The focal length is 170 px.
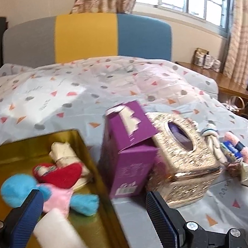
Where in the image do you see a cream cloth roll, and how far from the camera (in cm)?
(63,154), 30.9 cm

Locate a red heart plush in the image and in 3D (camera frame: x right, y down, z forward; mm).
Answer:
(60,174), at (-95, 75, 227)

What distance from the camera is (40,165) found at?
25.2 centimetres

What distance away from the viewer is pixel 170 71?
0.846 meters

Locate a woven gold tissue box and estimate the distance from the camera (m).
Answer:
(181, 158), 0.238 m

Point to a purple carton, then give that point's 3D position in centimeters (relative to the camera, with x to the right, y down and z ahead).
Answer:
(127, 150), at (0.5, 3.4, 21.2)

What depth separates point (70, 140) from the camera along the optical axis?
1.131 feet

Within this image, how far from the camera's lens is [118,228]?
0.612ft

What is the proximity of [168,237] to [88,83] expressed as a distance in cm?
72.3

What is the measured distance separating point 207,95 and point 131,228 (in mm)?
726

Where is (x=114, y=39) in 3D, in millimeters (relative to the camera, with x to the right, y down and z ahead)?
(-37, -534, 940)

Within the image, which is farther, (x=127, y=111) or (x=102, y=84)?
(x=102, y=84)

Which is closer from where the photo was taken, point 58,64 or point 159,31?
point 58,64

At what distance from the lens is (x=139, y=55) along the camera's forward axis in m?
1.001

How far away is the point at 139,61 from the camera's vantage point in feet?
2.914

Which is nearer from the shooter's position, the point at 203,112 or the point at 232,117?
the point at 203,112

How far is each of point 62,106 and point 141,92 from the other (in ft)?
1.103

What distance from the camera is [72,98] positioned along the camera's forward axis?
0.564 metres

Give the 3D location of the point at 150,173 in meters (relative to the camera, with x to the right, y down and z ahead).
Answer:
(0.044, 0.079, 0.257)

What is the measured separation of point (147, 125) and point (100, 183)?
0.113 m

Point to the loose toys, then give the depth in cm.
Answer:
(235, 147), 42.8 cm

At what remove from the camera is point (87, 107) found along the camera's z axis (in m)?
0.525

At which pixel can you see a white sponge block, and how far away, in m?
(65, 246), 0.155 m
